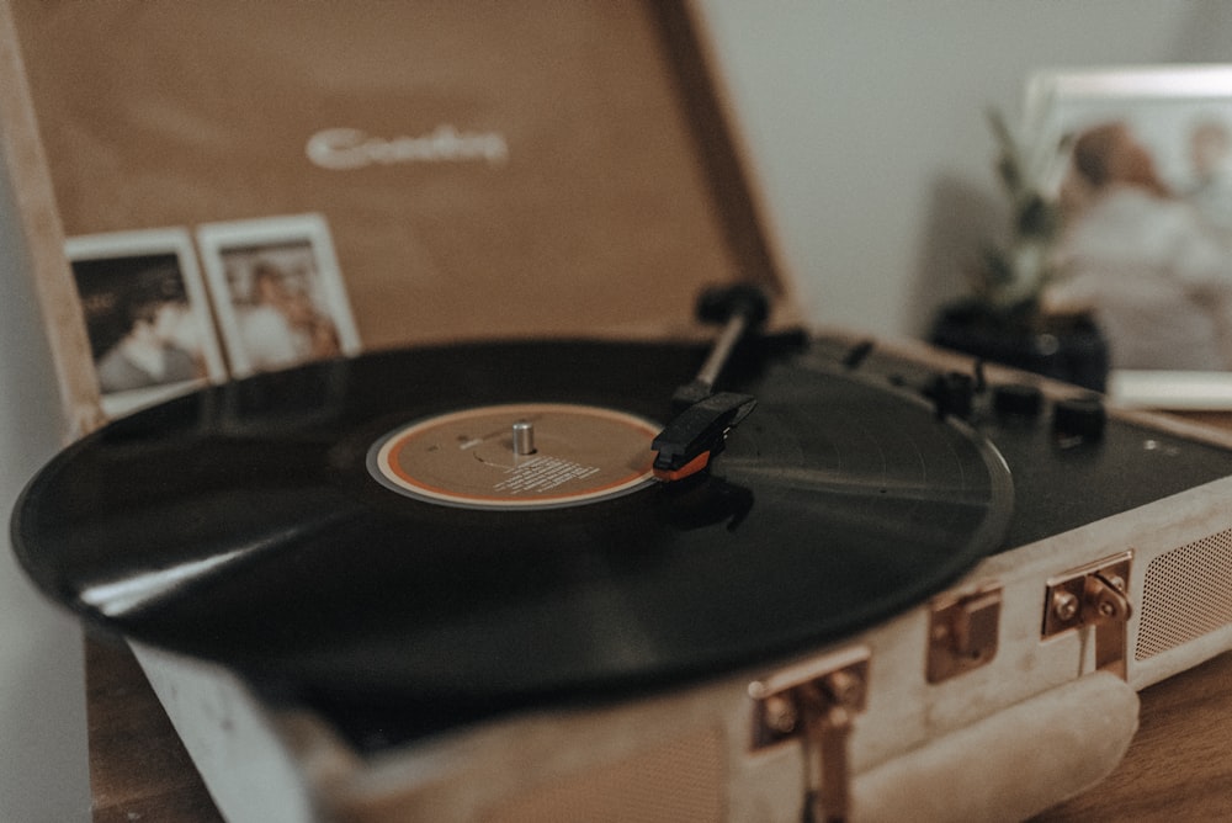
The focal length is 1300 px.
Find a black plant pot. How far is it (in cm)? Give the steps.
Position in the image: (1028, 343)
Edges: (934, 323), (1108, 361)
Span in pixels = sqrt((1108 - 934)^2 + (361 - 323)^2) = 178 px
Real span ≈ 9.3 cm
Depth = focal length * real span / span in pixels = 1300 * 9.3 / 178 = 67.9 cm
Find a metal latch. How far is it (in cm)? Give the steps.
Position in the image: (1094, 608)
Edges: (1083, 567), (1119, 677)
Span in pixels = sqrt((1119 - 1083)^2 + (677 - 567)^2) = 116 px
Real span ≈ 3.4 cm
Depth = focal length * real span / span in pixels = 1300 * 3.4 / 116 = 38.1 cm
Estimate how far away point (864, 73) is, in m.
0.775
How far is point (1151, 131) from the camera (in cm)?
73.0
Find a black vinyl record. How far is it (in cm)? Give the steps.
Position in the image: (500, 578)
Edges: (20, 541), (1010, 504)
Span in pixels = sqrt((1010 - 20)^2 + (541 - 504)^2) = 991 px
Real span ≈ 28.1 cm
Depth = focal length * real span / span in pixels = 1300 * 28.1 / 991 = 36.9 cm
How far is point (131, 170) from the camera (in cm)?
54.4
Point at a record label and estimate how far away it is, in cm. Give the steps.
Position in the image: (519, 457)
Edges: (368, 462), (652, 452)
Span in pixels = sqrt((652 - 368)^2 + (462 - 452)^2) = 284 px
Real span ≈ 9.6 cm
Depth = focal length * real span / span in pixels = 1300 * 9.6 / 284 = 43.9 cm
